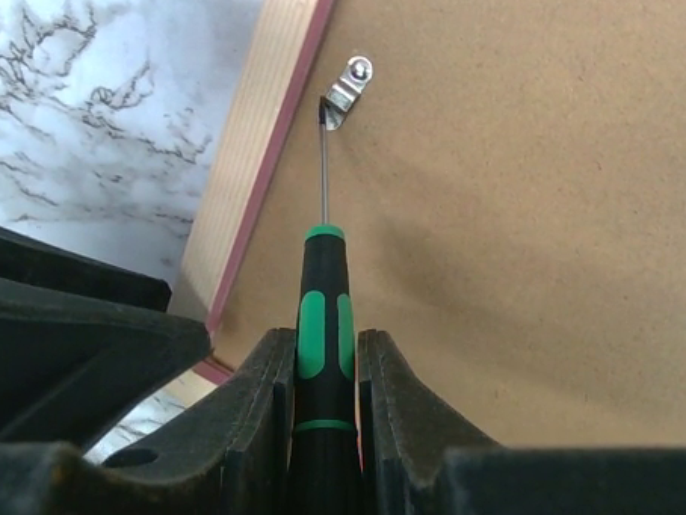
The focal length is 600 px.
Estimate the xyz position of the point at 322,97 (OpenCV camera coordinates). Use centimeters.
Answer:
(-0.6, -4.7, 17.5)

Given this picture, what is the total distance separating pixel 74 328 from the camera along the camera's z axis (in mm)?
156

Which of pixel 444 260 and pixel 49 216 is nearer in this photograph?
pixel 444 260

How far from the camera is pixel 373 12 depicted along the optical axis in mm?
164

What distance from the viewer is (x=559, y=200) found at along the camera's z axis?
0.531 ft

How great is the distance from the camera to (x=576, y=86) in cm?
15.3

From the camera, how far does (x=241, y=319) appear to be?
206mm

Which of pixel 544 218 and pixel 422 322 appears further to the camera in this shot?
pixel 422 322

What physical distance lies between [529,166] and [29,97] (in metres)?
0.181

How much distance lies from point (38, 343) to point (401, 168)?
0.108 m

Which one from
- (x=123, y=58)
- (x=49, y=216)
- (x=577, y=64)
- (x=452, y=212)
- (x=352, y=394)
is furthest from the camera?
(x=49, y=216)

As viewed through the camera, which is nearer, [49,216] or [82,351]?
[82,351]

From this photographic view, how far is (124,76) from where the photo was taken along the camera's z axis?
206 mm

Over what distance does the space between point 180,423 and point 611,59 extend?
0.133 metres

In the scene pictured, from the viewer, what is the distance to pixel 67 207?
0.230m

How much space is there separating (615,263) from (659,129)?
0.122ft

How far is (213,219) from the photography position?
18.8cm

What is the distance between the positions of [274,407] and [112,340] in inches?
3.53

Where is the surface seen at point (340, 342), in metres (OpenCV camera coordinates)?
(0.000, 0.018, 0.123)

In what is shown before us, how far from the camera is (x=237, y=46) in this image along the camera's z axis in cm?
19.0

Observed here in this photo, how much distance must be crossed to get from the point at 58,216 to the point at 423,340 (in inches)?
5.91

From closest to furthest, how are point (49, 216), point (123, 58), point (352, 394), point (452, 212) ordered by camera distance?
point (352, 394) → point (452, 212) → point (123, 58) → point (49, 216)

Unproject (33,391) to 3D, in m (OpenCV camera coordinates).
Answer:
(-0.081, 0.035, 0.155)
